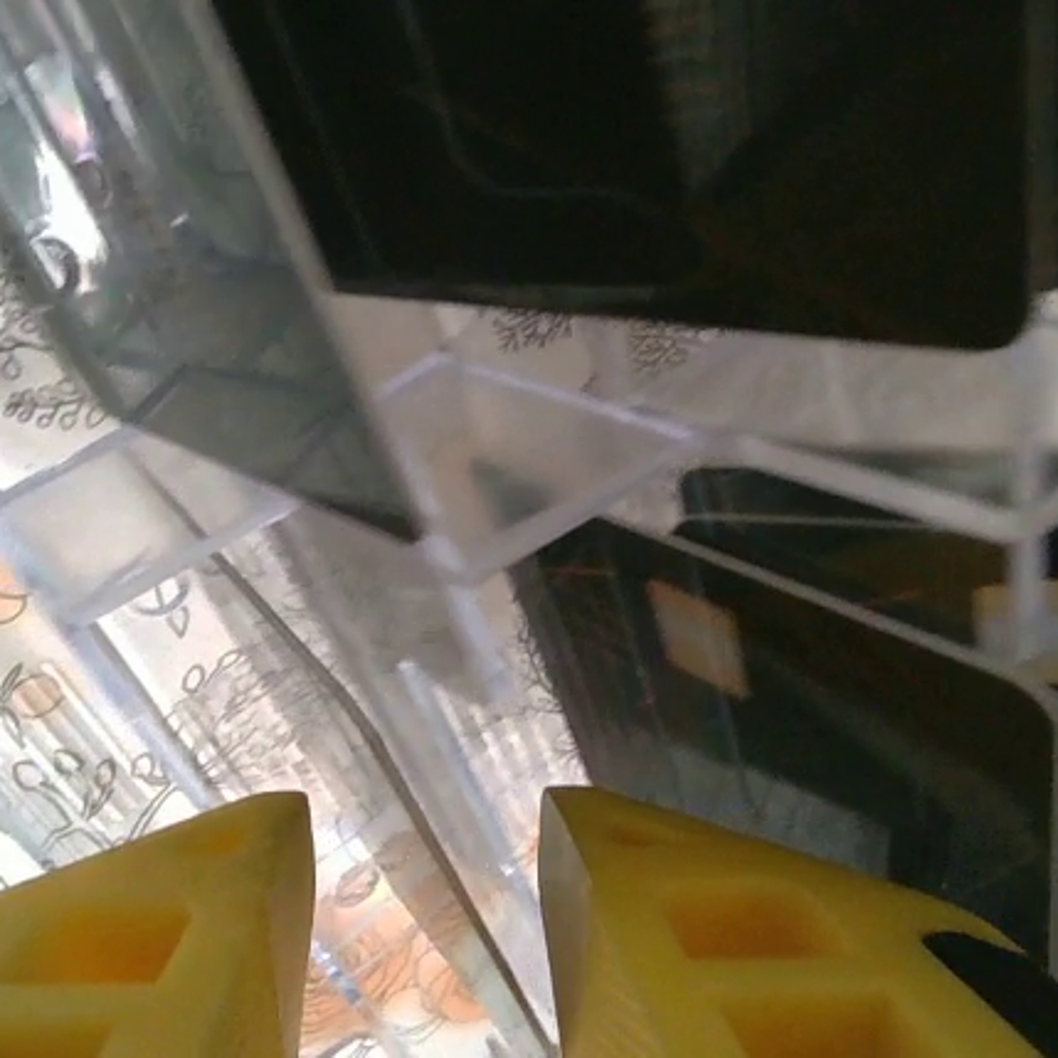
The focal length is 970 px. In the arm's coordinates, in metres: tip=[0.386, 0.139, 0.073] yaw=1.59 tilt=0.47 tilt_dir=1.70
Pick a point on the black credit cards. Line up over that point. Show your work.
Black credit cards: at (805, 689)
Spot straight below the gripper: (239, 575)
Gap right in the image ≈ 0.023 m
Gap up in the image ≈ 0.022 m, ignoring height (the point only appears below the landing spot because of the viewpoint)
Image right, in the arm's axes = (cos(yaw), sin(yaw)) = (cos(1.59), sin(1.59)) = (-0.019, 1.000)
Image up, in the arm's axes = (-sin(yaw), cos(yaw)) = (-1.000, -0.019)
Move = gap right × image right + gap up × image up = 0.023 × (-0.019, 1.000) + 0.022 × (-1.000, -0.019) = (-0.022, 0.023) m
Target = tip + move = (0.386, 0.139) + (-0.022, 0.023) = (0.364, 0.162) m
Length of the move = √((-0.022)² + 0.023²) = 0.032 m
Lined up already (within 0.02 m)? 0.032 ≥ 0.02, so no
